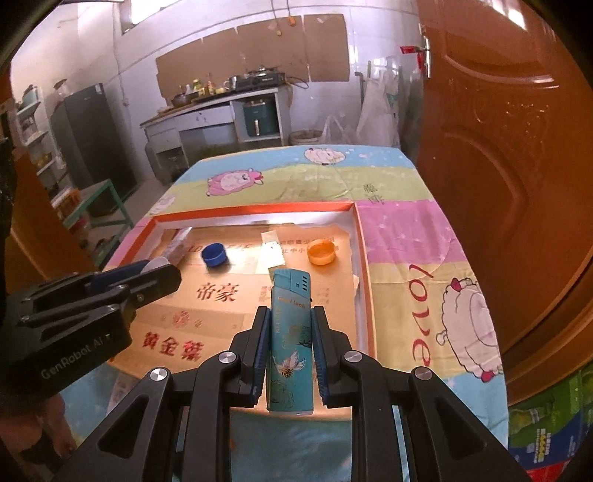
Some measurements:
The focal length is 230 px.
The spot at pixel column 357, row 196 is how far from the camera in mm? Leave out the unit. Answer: 334
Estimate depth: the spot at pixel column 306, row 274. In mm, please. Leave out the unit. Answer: 138
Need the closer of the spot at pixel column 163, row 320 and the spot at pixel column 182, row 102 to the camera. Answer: spot at pixel column 163, row 320
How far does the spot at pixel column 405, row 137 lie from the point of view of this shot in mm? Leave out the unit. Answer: 1213
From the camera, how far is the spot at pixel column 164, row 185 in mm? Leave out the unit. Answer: 2058
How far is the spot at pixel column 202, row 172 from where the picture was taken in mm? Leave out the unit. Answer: 496
